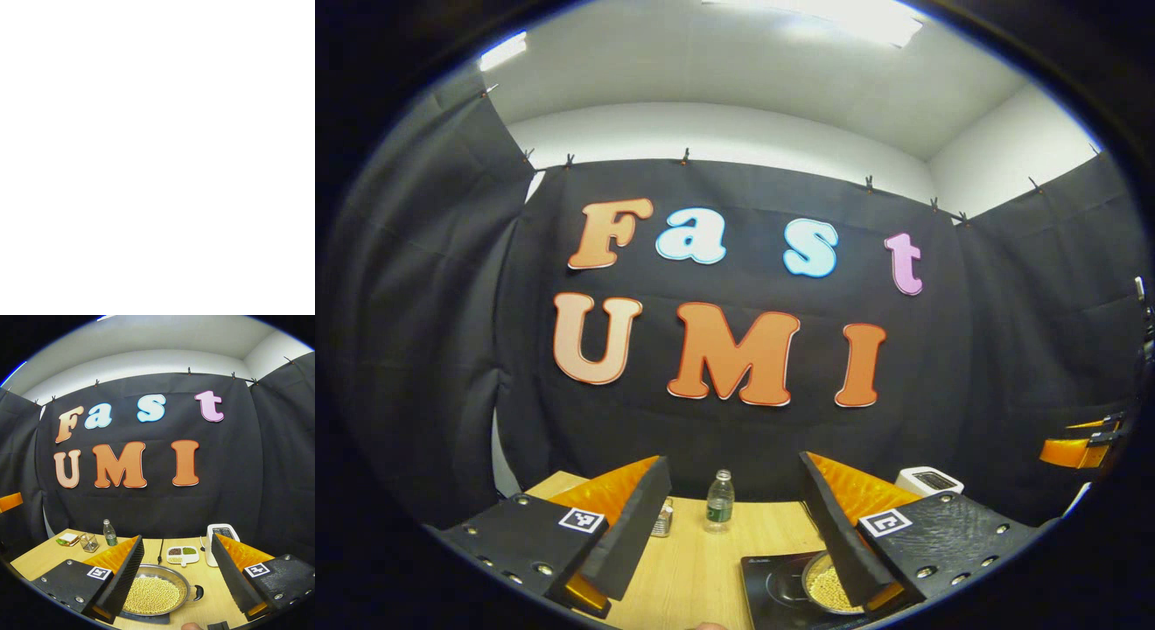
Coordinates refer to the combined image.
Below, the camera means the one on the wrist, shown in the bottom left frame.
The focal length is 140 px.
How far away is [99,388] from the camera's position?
2.732 feet

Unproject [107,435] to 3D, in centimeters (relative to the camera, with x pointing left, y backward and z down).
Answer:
(31.6, -81.4, -26.0)

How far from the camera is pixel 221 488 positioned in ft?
2.487

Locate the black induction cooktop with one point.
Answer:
(146, 617)

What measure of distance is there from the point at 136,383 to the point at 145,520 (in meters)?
1.053

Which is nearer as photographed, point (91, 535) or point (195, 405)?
point (91, 535)

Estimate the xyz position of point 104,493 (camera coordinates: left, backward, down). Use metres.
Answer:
(0.339, -0.826, 0.147)

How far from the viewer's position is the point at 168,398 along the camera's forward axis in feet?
2.594

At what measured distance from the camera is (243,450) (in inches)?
29.05

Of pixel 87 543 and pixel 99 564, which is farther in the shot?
pixel 87 543

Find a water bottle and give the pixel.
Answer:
(109, 533)

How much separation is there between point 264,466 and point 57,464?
143.7cm

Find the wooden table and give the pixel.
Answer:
(38, 560)

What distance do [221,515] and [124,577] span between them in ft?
2.731

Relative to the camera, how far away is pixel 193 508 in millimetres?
780

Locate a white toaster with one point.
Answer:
[220, 531]

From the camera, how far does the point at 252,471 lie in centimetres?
73.0

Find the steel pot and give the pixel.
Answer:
(154,594)

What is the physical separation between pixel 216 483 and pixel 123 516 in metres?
0.608

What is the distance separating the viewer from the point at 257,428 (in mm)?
723

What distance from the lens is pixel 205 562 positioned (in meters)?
0.460

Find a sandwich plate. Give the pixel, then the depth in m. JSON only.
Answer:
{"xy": [68, 539], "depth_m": 0.595}

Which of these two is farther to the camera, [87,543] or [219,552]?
[87,543]
